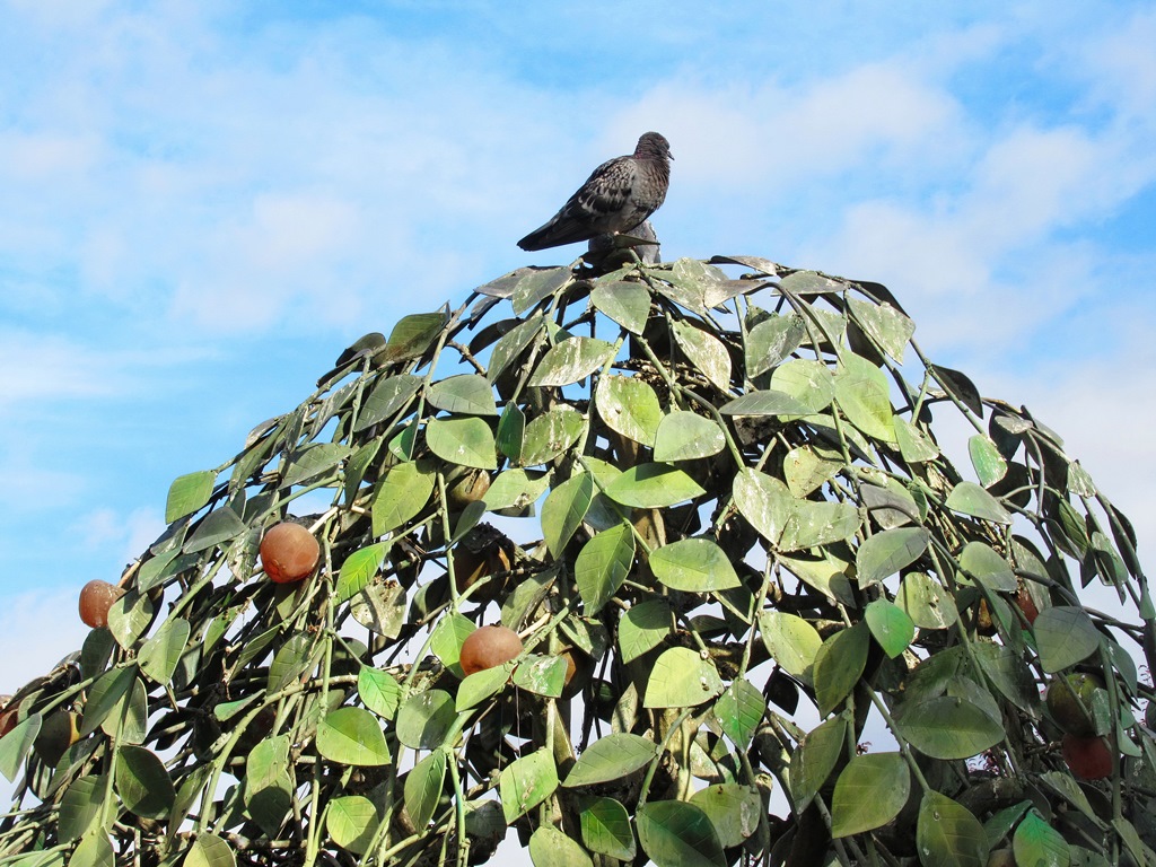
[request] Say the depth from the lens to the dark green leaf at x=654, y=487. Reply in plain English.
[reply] In this image, the depth of the dark green leaf at x=654, y=487 is roughly 3.372 meters.
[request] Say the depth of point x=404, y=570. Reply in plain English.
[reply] In this image, the depth of point x=404, y=570 is roughly 3.719 meters.
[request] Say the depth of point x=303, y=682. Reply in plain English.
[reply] In this image, the depth of point x=303, y=682 is roughly 3.419 meters.
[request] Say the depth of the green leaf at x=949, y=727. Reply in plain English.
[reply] In this image, the depth of the green leaf at x=949, y=727 is roughly 3.055 meters.
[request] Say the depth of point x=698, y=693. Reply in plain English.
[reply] In this image, the depth of point x=698, y=693 is roughly 3.199 meters.
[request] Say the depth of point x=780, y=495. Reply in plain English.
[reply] In this image, the depth of point x=780, y=495 is roughly 3.380 meters.
